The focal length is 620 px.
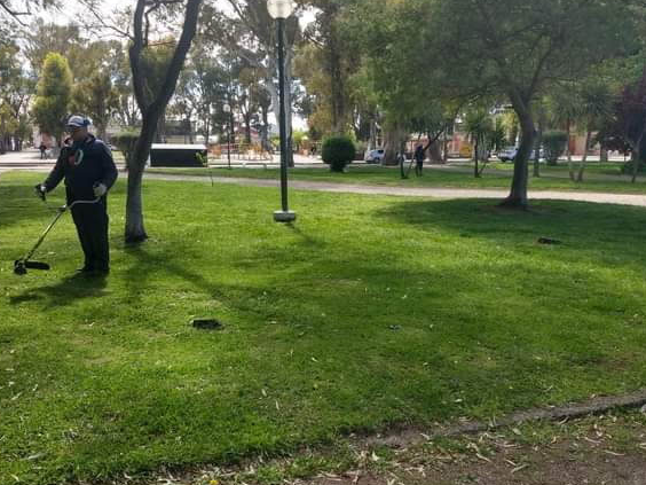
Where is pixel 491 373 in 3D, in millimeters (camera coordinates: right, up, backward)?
(1199, -929, -4405)

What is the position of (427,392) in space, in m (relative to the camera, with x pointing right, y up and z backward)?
(0.68, -0.98, -4.02)

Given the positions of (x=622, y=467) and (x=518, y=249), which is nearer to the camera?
(x=622, y=467)

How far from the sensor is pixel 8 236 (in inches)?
379

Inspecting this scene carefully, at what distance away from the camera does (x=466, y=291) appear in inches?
264

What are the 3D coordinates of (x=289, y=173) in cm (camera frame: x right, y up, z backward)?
(-158, 319, -2879)

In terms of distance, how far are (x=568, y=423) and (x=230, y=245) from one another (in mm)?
6231

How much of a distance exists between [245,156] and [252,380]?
53179mm

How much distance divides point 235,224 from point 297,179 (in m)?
13.7

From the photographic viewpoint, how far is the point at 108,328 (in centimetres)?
514

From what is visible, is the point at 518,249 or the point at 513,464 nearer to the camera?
the point at 513,464

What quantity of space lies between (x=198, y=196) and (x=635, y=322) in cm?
1267

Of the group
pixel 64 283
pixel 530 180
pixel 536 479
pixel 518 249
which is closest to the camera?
pixel 536 479

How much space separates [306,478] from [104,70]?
5972 cm

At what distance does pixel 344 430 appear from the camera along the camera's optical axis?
3.54 meters

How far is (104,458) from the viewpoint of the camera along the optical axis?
3103mm

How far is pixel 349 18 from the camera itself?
16.4m

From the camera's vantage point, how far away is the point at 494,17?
13579mm

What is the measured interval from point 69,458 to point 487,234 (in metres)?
9.26

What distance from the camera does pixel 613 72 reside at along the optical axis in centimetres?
1536

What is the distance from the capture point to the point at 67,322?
5264 mm

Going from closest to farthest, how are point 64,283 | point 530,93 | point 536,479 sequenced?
point 536,479 < point 64,283 < point 530,93
